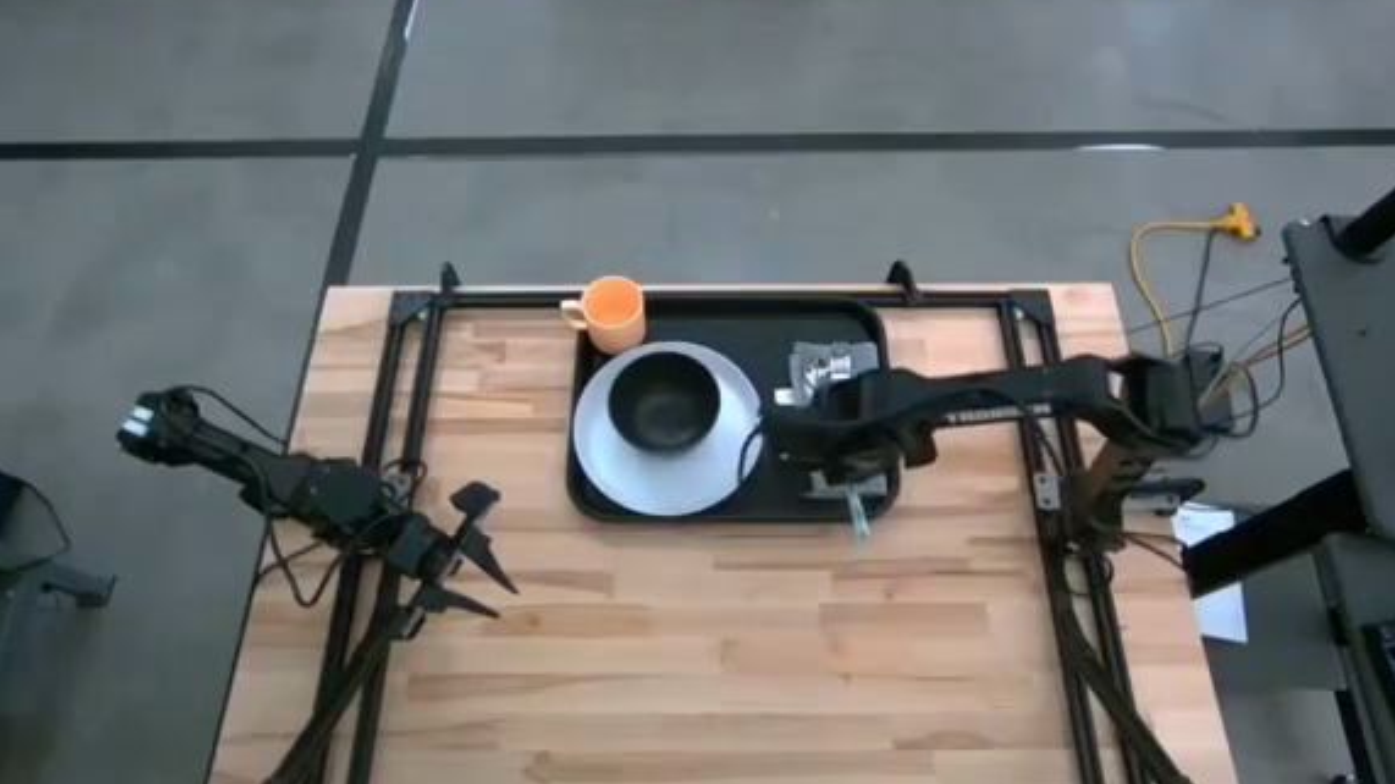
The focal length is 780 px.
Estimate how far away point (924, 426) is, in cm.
71.8
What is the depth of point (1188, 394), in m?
0.679
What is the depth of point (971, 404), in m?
0.700
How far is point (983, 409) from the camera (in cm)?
69.4
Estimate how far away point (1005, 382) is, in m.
0.696
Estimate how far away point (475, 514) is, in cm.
83.5
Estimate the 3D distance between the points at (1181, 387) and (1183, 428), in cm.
4.0
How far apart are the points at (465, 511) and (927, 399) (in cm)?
49.1
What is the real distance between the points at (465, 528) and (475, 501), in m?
0.040
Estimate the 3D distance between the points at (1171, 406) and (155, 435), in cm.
102.0
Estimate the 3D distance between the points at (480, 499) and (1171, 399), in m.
0.677
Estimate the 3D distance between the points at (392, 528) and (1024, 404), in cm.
64.7
